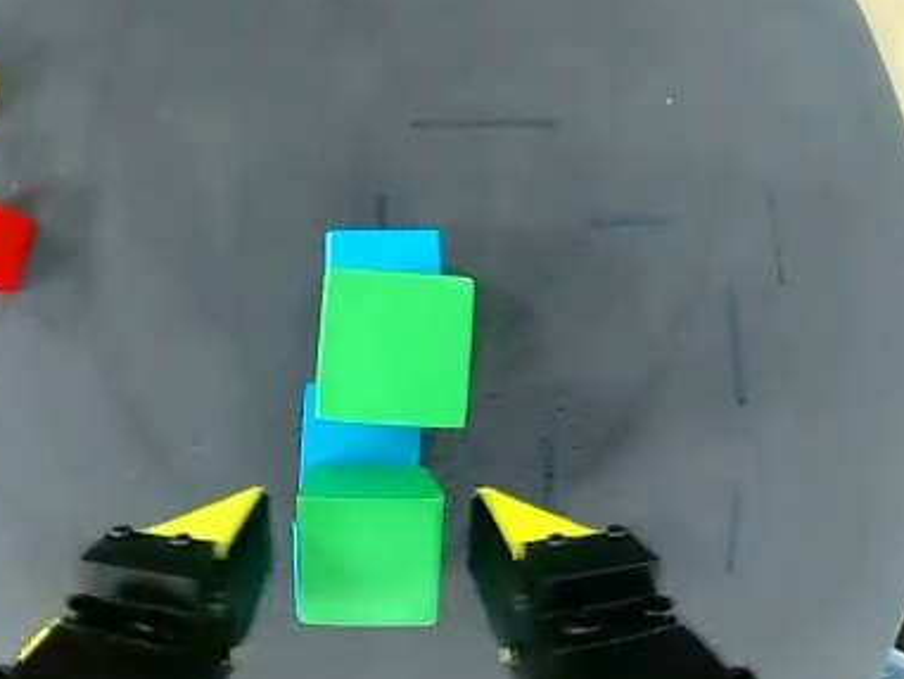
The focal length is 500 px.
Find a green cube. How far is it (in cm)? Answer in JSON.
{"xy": [397, 331], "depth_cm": 9.6}
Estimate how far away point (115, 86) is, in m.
0.159
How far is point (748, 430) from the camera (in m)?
0.151
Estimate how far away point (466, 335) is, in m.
0.097
